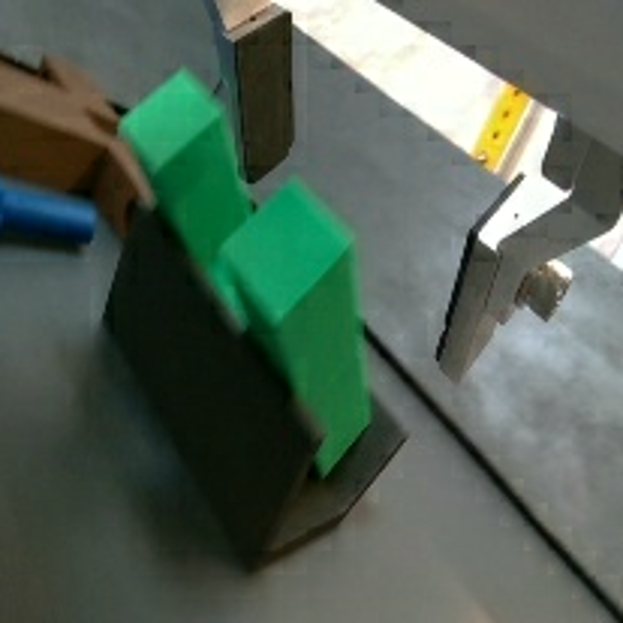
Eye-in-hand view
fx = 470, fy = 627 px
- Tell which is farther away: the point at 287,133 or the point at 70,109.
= point at 70,109
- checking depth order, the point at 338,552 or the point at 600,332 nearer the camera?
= point at 338,552
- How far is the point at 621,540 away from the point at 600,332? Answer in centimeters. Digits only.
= 13
